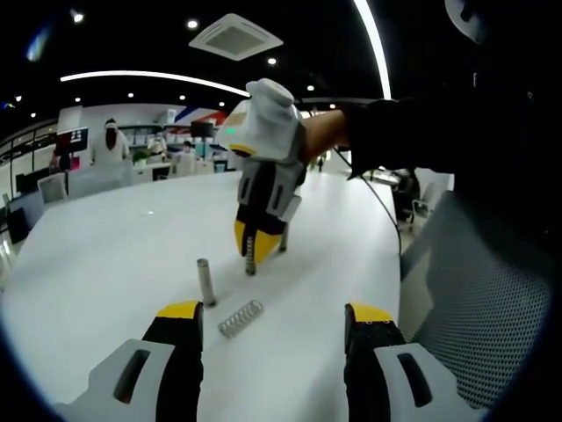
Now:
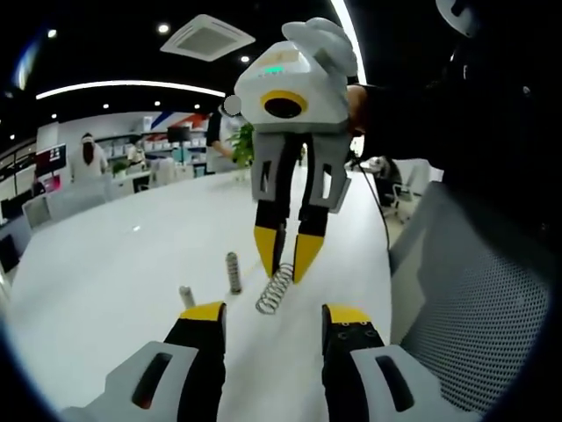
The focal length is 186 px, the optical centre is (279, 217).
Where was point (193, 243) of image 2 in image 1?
[211, 231]
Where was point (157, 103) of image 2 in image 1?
[182, 97]
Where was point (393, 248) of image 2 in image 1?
[405, 254]
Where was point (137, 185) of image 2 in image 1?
[156, 175]
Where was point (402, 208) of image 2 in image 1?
[417, 223]
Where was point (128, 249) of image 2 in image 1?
[144, 229]
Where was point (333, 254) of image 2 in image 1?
[346, 254]
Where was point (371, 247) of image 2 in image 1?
[384, 250]
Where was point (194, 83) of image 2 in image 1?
[220, 81]
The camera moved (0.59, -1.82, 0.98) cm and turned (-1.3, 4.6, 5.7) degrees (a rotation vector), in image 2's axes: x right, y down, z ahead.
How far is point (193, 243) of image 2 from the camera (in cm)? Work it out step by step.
Same point in image 1: (211, 231)
Lens distortion: too large to triangulate
Depth by eye ≈ 35.1 cm
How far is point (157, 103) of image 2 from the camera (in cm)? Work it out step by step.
Same point in image 1: (182, 97)
Lens distortion: too large to triangulate
Depth by eye ≈ 322.1 cm
